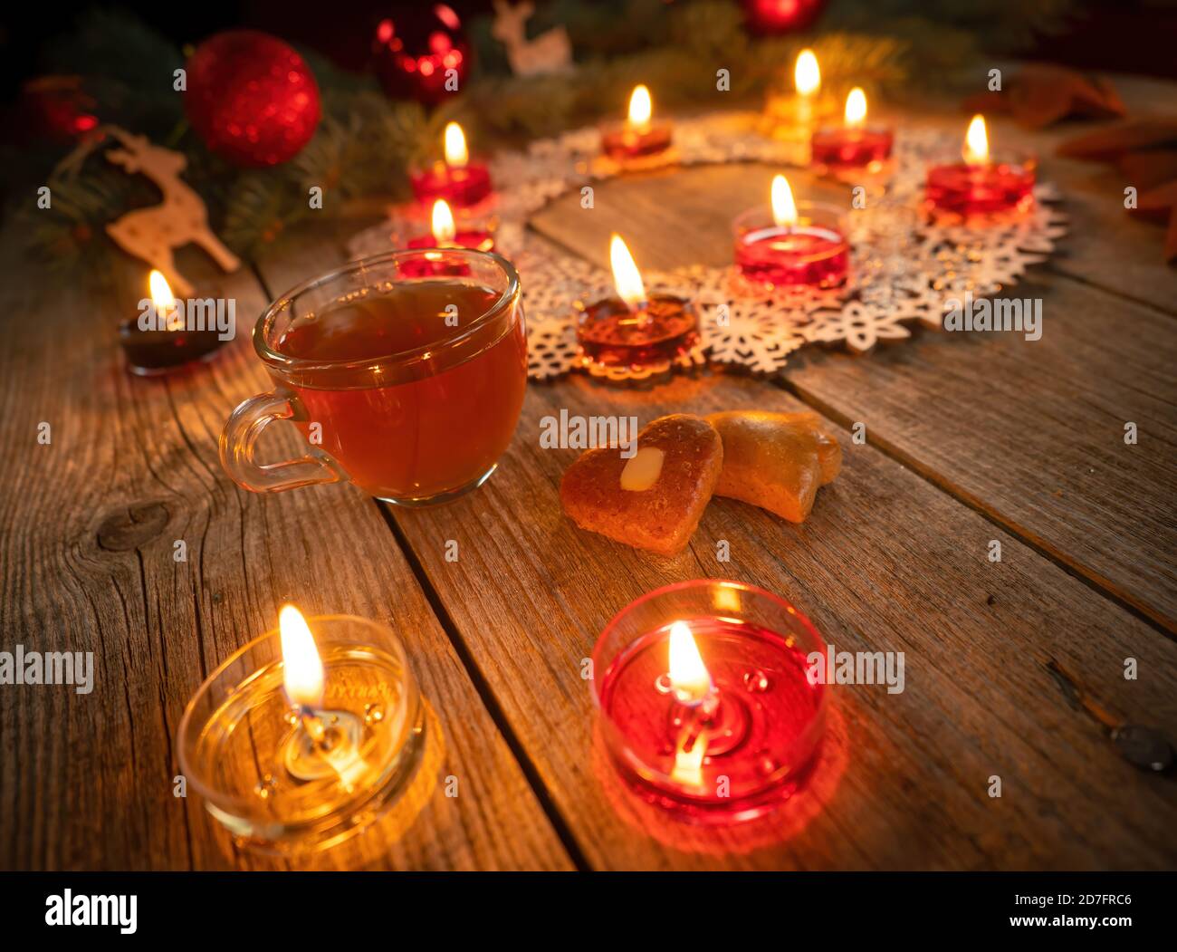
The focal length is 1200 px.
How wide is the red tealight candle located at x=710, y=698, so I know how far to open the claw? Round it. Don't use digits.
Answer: four centimetres
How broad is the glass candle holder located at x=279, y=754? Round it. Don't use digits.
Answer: four centimetres
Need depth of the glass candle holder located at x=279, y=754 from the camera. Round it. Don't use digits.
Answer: twenty-one centimetres
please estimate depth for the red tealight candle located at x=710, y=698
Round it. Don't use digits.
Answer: twenty centimetres
